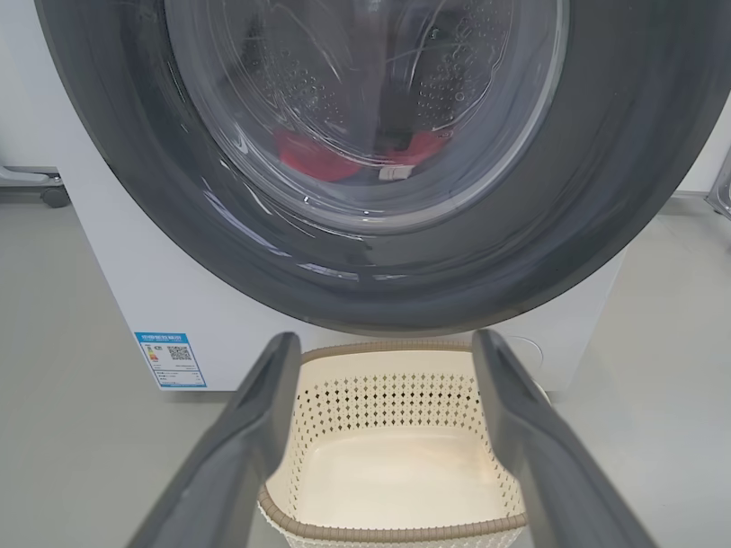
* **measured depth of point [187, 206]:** 16.5 inches.
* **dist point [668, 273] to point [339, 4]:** 35.1 inches.
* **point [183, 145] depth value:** 16.0 inches.
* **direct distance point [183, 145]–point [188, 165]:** 0.7 inches.
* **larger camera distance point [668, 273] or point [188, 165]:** Point [668, 273].
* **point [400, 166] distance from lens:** 18.1 inches.
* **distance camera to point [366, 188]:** 18.2 inches.
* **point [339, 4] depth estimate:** 15.5 inches.
